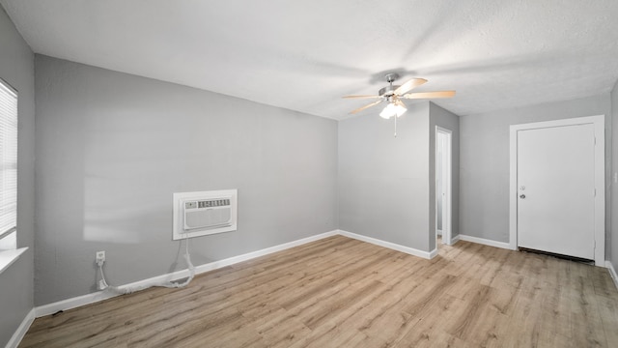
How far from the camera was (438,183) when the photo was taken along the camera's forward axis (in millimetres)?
4406

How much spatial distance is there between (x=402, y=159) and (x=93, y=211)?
12.8 feet

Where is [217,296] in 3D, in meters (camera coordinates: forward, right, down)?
(2.37, -0.94, 1.26)

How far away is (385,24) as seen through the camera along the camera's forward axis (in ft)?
5.32

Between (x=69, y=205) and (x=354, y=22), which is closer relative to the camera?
(x=354, y=22)

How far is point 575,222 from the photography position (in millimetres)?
3232

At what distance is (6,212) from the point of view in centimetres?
159

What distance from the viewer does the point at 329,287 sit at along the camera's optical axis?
101 inches

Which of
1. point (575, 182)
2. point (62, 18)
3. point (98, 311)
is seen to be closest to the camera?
point (62, 18)

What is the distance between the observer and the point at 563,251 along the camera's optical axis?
333 centimetres

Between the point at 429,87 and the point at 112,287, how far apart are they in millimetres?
4077

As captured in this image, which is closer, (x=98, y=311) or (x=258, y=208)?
(x=98, y=311)

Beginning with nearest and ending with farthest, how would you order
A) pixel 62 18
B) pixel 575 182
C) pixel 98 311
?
pixel 62 18 < pixel 98 311 < pixel 575 182

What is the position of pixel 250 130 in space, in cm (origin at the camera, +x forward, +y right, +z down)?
(335, -85, -64)

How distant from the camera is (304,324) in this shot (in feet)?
6.36

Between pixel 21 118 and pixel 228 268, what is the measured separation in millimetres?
2386

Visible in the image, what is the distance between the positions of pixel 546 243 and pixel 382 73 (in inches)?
143

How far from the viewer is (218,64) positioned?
224 cm

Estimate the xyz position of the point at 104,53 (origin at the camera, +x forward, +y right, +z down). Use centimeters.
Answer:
(203, -181, -106)

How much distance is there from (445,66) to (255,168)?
2612mm

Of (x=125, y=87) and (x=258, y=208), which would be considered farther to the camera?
(x=258, y=208)

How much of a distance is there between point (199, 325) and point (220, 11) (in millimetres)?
2391

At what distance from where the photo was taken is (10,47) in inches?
63.0
